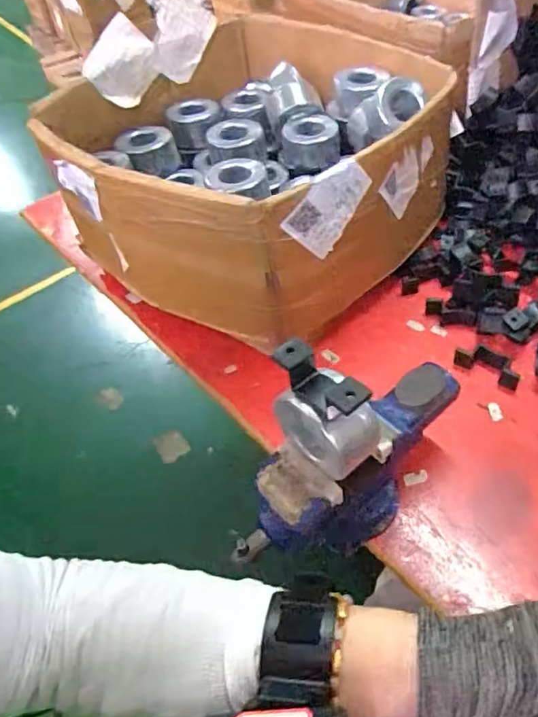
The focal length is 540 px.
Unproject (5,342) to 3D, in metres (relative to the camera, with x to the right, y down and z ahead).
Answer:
(-0.718, -0.051, 1.681)

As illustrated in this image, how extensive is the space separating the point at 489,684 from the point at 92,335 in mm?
1578

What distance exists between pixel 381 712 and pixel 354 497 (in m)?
0.157

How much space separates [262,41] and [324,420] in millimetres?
598

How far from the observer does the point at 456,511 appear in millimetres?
407

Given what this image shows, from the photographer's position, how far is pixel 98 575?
33.1cm

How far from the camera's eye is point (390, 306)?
22.37 inches

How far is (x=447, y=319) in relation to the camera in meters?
0.538

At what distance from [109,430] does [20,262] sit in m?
1.218

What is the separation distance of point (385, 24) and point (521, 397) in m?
0.500

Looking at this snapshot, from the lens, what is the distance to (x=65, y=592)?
1.068 ft

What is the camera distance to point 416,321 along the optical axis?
0.547m

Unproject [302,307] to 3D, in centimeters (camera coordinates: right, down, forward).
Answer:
(3.5, -4.7, 48.8)

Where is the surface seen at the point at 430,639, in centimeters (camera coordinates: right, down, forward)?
(7.9, 13.3, 25.1)

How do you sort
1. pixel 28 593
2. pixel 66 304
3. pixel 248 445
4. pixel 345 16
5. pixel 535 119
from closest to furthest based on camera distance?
pixel 28 593, pixel 535 119, pixel 345 16, pixel 248 445, pixel 66 304

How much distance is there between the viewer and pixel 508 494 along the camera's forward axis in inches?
16.23

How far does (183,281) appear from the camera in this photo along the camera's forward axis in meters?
0.521

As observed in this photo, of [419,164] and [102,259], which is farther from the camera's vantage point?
[102,259]

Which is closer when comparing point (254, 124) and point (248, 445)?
point (254, 124)

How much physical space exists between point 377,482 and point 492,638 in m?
0.172

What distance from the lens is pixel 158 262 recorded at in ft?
1.737

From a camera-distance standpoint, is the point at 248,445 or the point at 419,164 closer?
the point at 419,164

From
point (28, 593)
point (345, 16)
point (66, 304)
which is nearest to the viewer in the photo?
point (28, 593)
